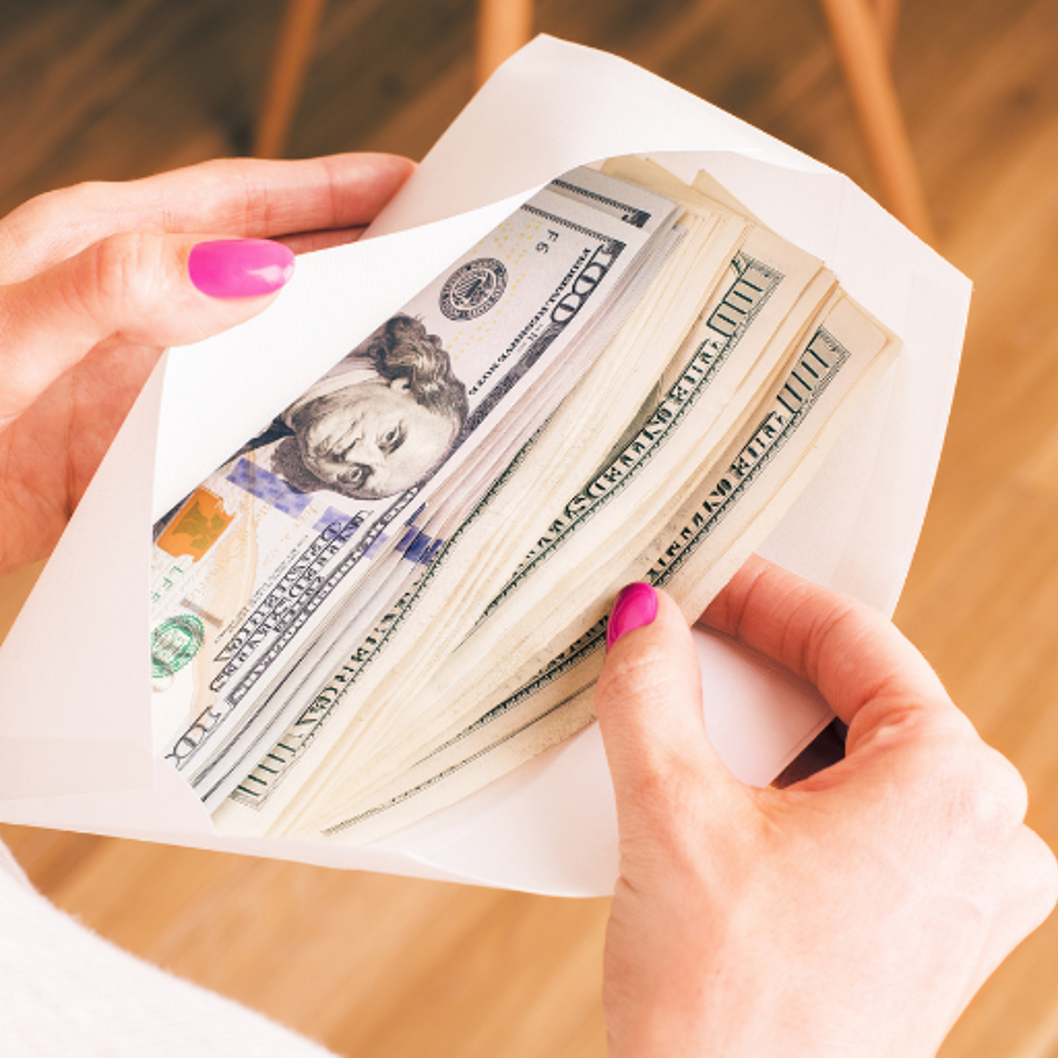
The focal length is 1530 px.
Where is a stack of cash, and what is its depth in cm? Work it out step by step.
Location: (492, 503)
Endpoints: (182, 775), (784, 242)
Span in pixels = sqrt((784 - 182)^2 + (775 - 242)^2) = 804 px
Physical span ≈ 16.5 cm
Depth = focal length * physical span / span in pixels = 1530 * 16.5 / 804 = 31.4 cm
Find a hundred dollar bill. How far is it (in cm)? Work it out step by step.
Location: (364, 468)
Endpoints: (151, 730), (596, 205)
Span in pixels = sqrt((596 - 151)^2 + (730 - 205)^2) = 688 px
Physical span ≈ 14.0 cm
Depth = focal length * physical span / span in pixels = 1530 * 14.0 / 688 = 31.1 cm
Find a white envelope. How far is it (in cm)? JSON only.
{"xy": [333, 298], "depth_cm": 28.0}
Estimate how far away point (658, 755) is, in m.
0.277
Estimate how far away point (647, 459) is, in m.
0.314
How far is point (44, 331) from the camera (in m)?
0.270
